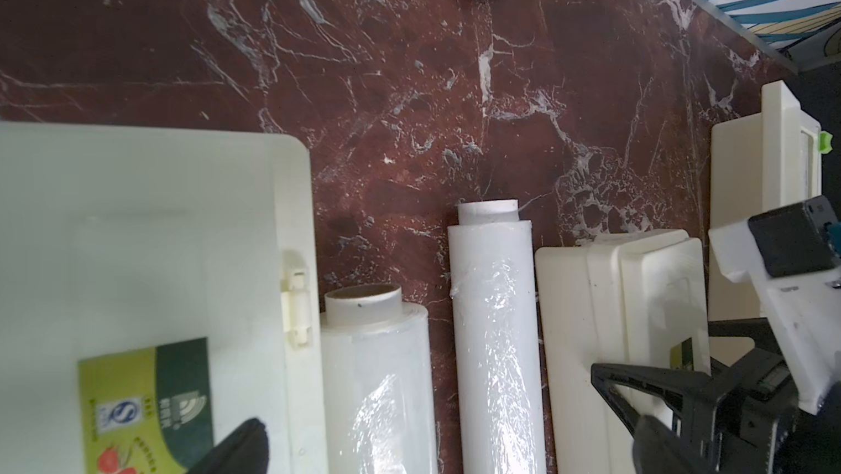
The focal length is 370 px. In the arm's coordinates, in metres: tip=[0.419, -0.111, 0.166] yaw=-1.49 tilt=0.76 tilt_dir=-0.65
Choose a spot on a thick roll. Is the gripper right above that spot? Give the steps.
Thick roll: at (379, 408)
Spot straight below the gripper: (349, 355)
Gap right in the image ≈ 0.015 m
Gap up in the image ≈ -0.025 m
Image right, in the arm's axes = (cos(yaw), sin(yaw)) = (cos(-1.49), sin(-1.49)) = (0.081, -0.997)
Image up, in the arm's axes = (-sin(yaw), cos(yaw)) = (0.997, 0.081)
Move = gap right × image right + gap up × image up = 0.015 × (0.081, -0.997) + (-0.025) × (0.997, 0.081) = (-0.024, -0.017) m
Goal = tip + move = (0.419, -0.111) + (-0.024, -0.017) = (0.395, -0.128) m
Distance to move = √((-0.024)² + (-0.017)²) = 0.029 m
Lined up (within 0.02 m)? 0.029 ≥ 0.02, so no
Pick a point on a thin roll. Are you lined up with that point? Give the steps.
Thin roll: at (500, 351)
Spot straight below the gripper: (349, 355)
Gap right in the image ≈ 0.092 m
Gap up in the image ≈ -0.013 m
Image right, in the arm's axes = (cos(yaw), sin(yaw)) = (cos(-1.49), sin(-1.49)) = (0.081, -0.997)
Image up, in the arm's axes = (-sin(yaw), cos(yaw)) = (0.997, 0.081)
Move = gap right × image right + gap up × image up = 0.092 × (0.081, -0.997) + (-0.013) × (0.997, 0.081) = (-0.006, -0.093) m
Goal = tip + move = (0.419, -0.111) + (-0.006, -0.093) = (0.413, -0.204) m
Distance to move = √((-0.006)² + (-0.093)²) = 0.093 m
Lined up (within 0.02 m)? 0.093 ≥ 0.02, so no
